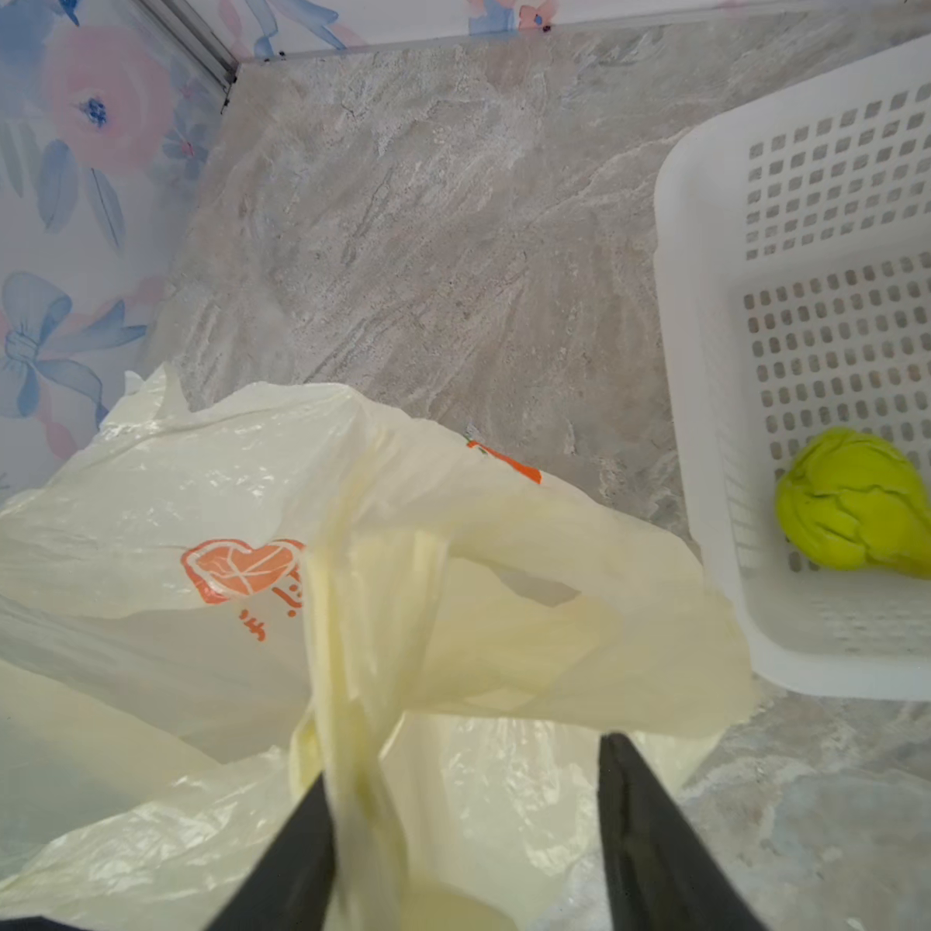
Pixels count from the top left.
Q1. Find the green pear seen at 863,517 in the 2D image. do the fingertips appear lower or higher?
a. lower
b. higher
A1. a

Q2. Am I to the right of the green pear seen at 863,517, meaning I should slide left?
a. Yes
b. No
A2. b

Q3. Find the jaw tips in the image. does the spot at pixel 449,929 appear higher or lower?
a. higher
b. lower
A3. b

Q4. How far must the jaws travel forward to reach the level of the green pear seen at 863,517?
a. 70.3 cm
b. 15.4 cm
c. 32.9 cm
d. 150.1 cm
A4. b

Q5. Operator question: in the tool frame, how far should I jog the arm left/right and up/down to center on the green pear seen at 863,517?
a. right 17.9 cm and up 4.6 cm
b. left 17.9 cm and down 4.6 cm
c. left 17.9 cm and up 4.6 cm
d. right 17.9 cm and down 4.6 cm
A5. d

